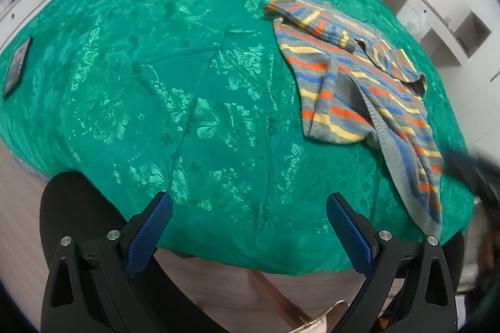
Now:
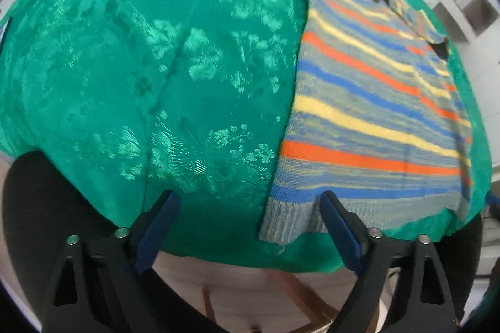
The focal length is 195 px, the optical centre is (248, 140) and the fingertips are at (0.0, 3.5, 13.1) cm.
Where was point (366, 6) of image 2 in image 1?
[340, 60]
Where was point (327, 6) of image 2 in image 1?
[300, 72]
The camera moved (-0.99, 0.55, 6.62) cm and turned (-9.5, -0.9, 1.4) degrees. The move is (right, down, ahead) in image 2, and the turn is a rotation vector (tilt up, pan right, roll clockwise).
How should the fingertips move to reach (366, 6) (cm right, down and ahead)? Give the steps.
Same point in image 1: (340, 60)
Lens distortion: too large to triangulate
Depth ≈ 16.9 cm
Right of the camera ≈ 15.1 cm
Down from the camera ≈ -17.0 cm
Offset = (right, down, depth) - fingertips = (15.1, -17.0, 16.9) - (0.0, 3.5, 13.1) = (15.1, -20.5, 3.8) cm
Between the fingers? no
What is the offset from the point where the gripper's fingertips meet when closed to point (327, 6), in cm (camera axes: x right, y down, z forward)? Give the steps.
Same point in image 1: (300, 72)
Lens distortion: too large to triangulate
Depth ≈ 14.1 cm
Right of the camera ≈ 7.5 cm
Down from the camera ≈ -12.7 cm
Offset = (right, down, depth) - fingertips = (7.5, -12.7, 14.1) - (0.0, 3.5, 13.1) = (7.5, -16.2, 1.0) cm
Between the fingers? no
